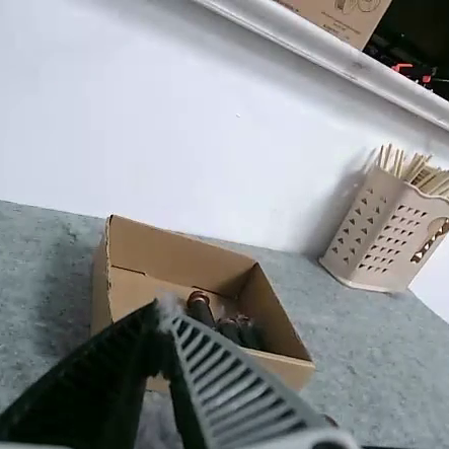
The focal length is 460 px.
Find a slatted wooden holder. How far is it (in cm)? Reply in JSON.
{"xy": [390, 228], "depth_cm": 60.3}
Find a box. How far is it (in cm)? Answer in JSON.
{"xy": [122, 290], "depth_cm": 40.4}
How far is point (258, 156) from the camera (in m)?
0.560
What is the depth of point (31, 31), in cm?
39.7
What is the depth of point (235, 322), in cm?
40.2
